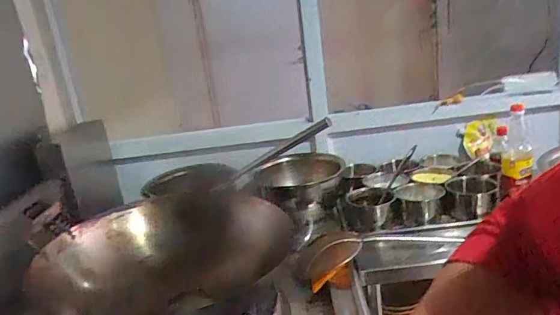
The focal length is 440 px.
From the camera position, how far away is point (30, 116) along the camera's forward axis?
1.135 m

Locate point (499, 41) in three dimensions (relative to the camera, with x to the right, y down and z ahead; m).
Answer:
(0.751, -0.397, 1.510)

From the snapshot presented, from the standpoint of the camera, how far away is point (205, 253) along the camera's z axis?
115.4 cm

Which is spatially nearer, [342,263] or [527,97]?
[342,263]

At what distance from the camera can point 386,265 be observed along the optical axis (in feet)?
3.516

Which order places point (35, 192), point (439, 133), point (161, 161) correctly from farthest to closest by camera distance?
point (161, 161) → point (439, 133) → point (35, 192)

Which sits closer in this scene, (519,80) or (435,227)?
(435,227)

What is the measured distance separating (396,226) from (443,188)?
0.180 meters

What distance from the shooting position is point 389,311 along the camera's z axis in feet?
3.416

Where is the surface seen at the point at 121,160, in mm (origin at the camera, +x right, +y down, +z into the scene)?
(-564, 12, 1566)

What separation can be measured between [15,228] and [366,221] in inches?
37.22

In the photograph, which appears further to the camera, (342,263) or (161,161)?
(161,161)

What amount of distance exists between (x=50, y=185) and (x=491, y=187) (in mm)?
1232

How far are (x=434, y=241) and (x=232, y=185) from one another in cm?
59.3

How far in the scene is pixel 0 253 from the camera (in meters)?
1.162

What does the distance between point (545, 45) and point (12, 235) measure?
168.3cm

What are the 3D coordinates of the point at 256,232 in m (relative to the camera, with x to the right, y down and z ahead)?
(-0.064, 0.204, 1.195)

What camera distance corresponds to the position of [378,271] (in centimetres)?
106.2

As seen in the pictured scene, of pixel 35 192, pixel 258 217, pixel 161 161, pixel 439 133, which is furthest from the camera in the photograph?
pixel 161 161

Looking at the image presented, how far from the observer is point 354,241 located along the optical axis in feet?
3.585

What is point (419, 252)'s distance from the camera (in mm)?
1081

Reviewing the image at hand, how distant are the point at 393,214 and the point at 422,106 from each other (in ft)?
1.535

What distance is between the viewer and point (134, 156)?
158.7 centimetres
